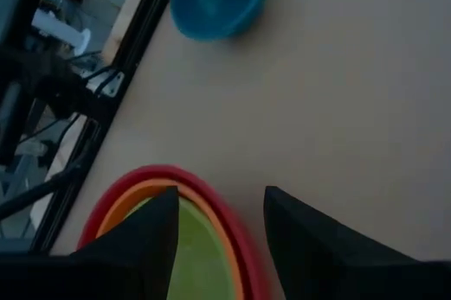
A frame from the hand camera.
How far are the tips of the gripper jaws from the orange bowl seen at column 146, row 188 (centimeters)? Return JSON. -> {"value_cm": 21.6}
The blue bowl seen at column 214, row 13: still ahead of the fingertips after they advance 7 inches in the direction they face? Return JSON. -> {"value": true}
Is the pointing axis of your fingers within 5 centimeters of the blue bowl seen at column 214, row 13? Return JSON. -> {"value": false}
